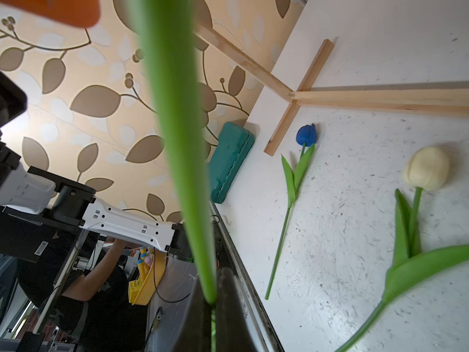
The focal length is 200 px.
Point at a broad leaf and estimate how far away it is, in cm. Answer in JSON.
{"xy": [289, 175], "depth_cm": 39.7}
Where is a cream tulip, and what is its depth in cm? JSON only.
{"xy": [427, 166], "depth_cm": 20.5}
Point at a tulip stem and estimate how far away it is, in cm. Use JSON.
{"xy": [412, 229], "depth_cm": 21.2}
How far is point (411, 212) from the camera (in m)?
0.223
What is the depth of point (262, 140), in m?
0.562
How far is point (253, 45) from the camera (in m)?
0.697
